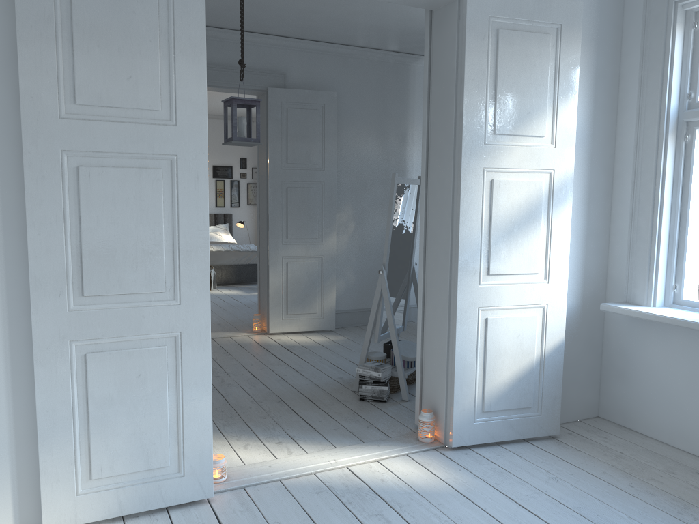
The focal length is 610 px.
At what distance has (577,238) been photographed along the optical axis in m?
3.52

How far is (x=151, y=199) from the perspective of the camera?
93.9 inches

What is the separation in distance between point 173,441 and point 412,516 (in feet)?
3.45

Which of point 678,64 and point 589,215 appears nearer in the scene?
point 678,64

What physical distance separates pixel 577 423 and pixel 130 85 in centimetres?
304

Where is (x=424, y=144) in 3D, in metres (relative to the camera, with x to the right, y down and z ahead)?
(0.41, -0.71, 3.32)

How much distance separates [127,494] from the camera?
248cm

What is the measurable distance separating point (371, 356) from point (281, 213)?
215 centimetres

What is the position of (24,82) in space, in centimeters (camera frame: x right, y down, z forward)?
(-115, -68, 215)

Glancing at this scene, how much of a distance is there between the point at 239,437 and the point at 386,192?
362 cm

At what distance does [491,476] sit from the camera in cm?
292

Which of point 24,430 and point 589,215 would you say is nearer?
point 24,430

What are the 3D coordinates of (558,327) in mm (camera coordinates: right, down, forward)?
(1141, 296, 3311)

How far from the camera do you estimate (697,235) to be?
322cm

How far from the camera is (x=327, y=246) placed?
5.96 metres

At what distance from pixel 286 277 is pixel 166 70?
3619 millimetres

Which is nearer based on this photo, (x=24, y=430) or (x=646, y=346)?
(x=24, y=430)

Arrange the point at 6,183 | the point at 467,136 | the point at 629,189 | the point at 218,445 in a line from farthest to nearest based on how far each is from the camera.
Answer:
the point at 629,189 > the point at 218,445 > the point at 467,136 > the point at 6,183

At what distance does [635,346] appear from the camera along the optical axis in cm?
350

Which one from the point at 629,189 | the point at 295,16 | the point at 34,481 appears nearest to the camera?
the point at 34,481

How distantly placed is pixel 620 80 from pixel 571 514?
2.42m

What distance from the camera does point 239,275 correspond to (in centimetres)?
927

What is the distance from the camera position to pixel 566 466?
304 centimetres
